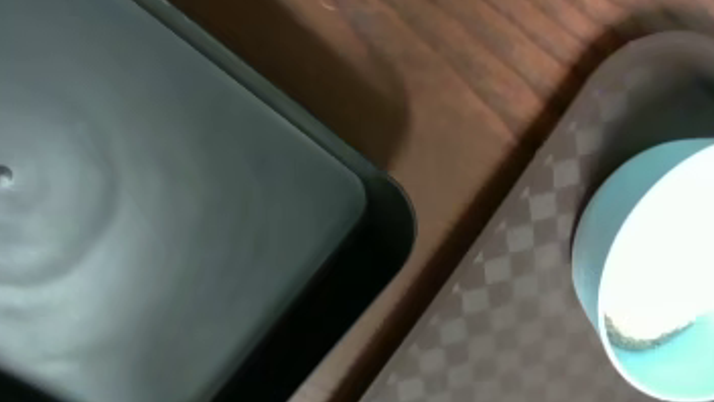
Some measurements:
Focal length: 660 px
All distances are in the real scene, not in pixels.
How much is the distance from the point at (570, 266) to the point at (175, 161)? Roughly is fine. approx 19 cm
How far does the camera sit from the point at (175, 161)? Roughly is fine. I'd estimate 26 cm.
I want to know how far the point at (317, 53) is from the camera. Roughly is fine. It's roughly 26 cm from the lens.
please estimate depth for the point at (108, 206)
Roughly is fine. Maybe 26 cm.
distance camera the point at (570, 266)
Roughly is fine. Somewhere near 31 cm.
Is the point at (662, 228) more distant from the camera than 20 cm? yes
